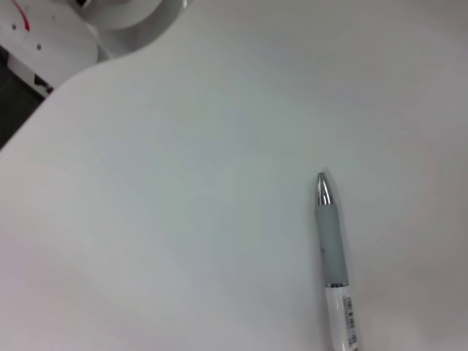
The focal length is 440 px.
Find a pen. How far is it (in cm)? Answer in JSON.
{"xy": [344, 336], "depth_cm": 20.7}
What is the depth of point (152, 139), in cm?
23.2
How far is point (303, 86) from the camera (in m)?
0.235
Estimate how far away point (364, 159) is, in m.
0.230
